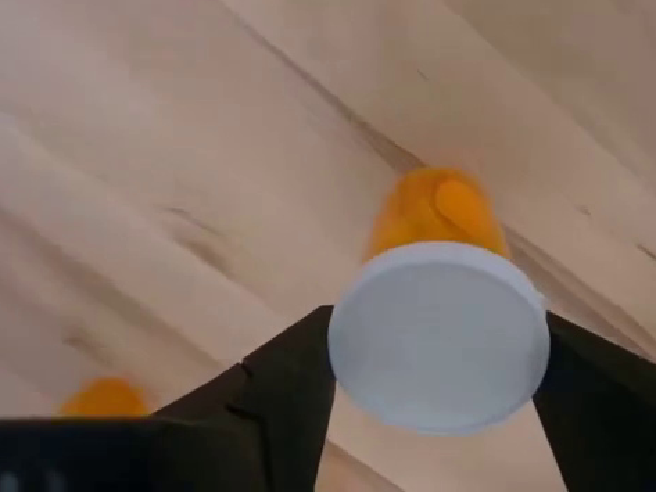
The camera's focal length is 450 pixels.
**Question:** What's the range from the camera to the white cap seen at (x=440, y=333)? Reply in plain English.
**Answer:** The camera depth at the white cap seen at (x=440, y=333) is 3.4 inches.

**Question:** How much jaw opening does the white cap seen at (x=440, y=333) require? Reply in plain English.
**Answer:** The estimated width of the white cap seen at (x=440, y=333) is 1.7 inches.

